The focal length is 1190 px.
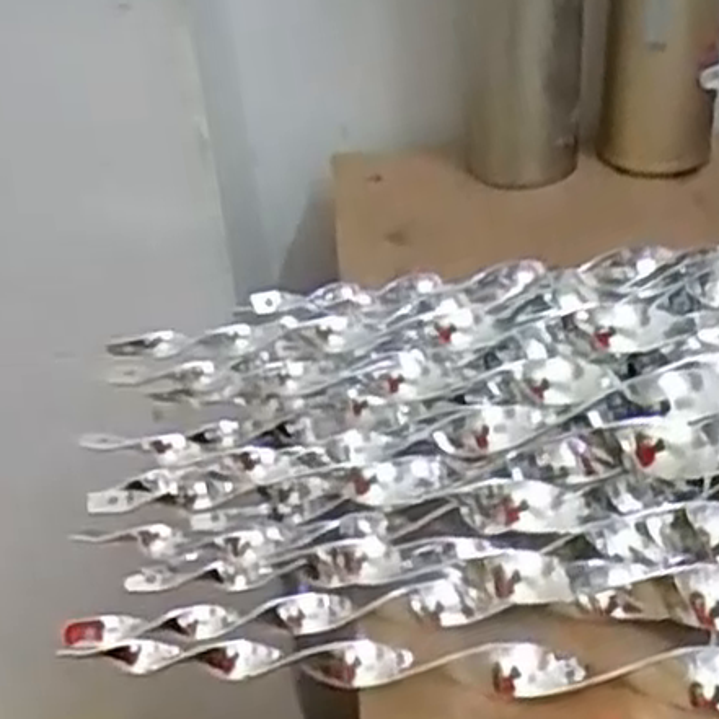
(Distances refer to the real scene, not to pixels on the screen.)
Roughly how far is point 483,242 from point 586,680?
0.346 m

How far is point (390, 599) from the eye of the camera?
1.357 feet

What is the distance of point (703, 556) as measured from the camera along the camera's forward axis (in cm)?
39.5

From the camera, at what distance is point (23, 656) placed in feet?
2.783

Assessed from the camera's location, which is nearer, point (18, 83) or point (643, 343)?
point (643, 343)

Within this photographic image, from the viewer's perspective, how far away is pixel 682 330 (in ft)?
1.501

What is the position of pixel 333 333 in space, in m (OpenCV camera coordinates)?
(-0.010, -0.010, 0.490)

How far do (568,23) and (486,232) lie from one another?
0.422ft

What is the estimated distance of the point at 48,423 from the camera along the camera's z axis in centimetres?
71.9

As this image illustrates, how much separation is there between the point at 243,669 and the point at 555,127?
0.411 metres

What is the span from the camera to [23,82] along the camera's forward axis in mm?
596

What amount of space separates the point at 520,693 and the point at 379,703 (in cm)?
4.8

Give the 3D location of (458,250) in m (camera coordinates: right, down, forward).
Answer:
(0.057, -0.062, 0.680)

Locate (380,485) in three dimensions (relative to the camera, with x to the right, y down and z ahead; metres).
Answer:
(0.008, 0.045, 0.425)

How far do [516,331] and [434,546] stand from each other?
101 millimetres

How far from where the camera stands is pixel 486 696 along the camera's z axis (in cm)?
38.9

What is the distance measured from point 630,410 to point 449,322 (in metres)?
0.085

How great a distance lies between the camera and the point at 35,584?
808mm

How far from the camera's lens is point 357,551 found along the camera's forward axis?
41.4 centimetres
